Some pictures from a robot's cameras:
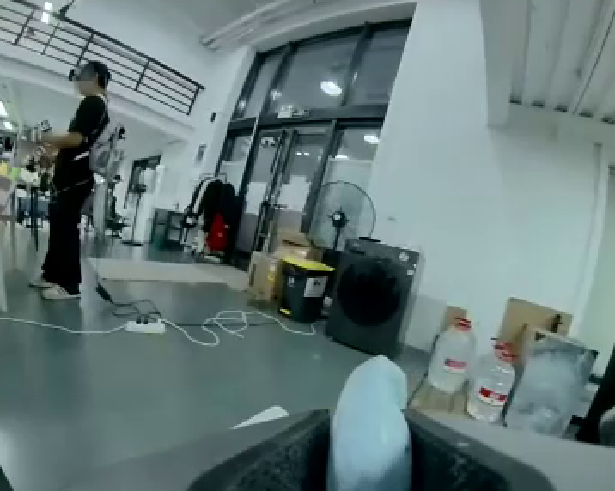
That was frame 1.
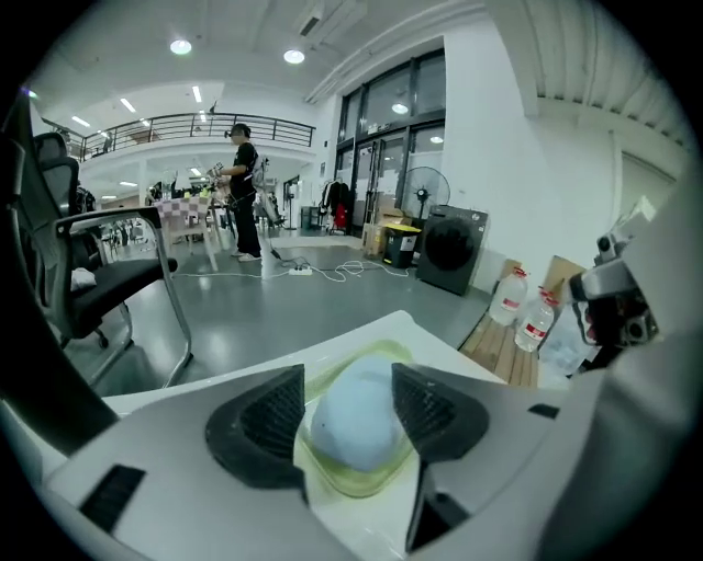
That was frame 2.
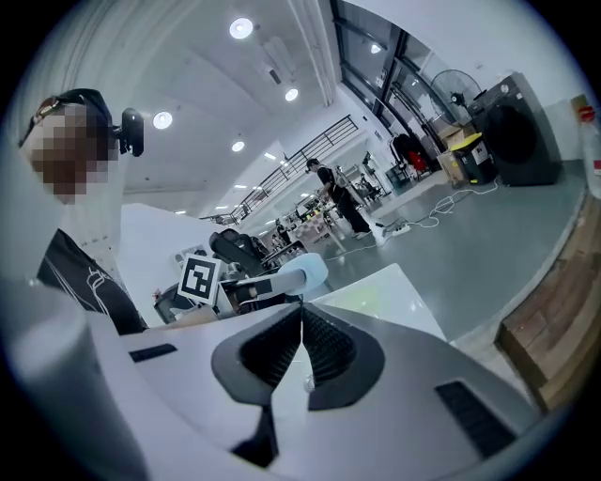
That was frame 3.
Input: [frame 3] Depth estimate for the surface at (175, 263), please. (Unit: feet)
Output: about 8.8 feet
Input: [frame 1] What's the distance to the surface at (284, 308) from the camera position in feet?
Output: about 8.3 feet
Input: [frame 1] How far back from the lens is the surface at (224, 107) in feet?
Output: about 17.7 feet
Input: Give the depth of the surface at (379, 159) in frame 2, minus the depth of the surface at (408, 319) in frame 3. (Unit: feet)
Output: 10.4 feet
